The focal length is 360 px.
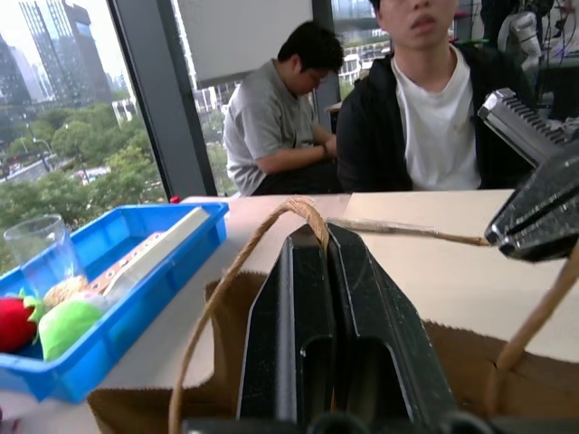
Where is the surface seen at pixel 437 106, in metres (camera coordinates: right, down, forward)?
(0.361, -0.268, 0.826)

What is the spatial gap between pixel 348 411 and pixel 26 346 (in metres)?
0.44

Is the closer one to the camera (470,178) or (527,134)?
(527,134)

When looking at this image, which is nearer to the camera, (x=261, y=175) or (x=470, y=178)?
(x=470, y=178)

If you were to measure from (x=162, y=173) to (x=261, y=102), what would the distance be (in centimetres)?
41.7

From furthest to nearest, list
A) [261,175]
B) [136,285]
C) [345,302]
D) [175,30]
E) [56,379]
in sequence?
[261,175]
[175,30]
[136,285]
[56,379]
[345,302]

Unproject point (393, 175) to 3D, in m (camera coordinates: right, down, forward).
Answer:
(0.268, -0.108, 0.873)

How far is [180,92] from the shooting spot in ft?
3.64

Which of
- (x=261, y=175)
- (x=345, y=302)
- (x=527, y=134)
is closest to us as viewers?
(x=345, y=302)

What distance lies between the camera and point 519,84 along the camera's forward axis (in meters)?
0.81

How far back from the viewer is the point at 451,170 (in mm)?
857

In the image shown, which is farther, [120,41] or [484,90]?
[120,41]

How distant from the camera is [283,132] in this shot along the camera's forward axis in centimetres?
123.3

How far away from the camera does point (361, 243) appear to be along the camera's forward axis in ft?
0.26

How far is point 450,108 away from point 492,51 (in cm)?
17.7

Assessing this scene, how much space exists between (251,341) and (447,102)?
90.3cm

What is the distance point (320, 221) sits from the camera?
0.09m

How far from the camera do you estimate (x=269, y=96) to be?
45.89 inches

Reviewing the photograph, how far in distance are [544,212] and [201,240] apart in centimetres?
43.3

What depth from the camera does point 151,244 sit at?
43.6cm

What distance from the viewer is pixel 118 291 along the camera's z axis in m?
0.39

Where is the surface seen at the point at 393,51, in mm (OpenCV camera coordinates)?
(268, -413, 861)

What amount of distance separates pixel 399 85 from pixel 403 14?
153 millimetres
